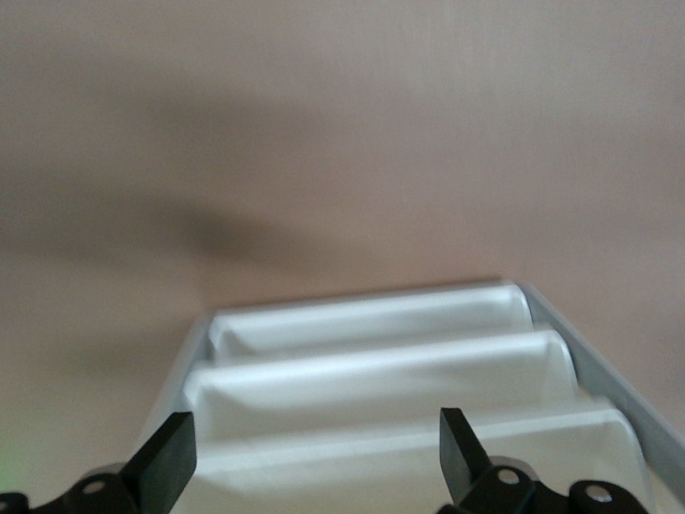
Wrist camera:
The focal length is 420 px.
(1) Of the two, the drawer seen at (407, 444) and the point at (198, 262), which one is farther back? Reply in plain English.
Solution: Farther: the point at (198, 262)
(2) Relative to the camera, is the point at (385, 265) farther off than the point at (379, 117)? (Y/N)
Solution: Y.
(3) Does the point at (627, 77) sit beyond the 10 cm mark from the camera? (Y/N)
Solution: Y.
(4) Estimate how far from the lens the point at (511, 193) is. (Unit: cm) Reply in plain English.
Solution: It's roughly 32.6 cm from the lens.
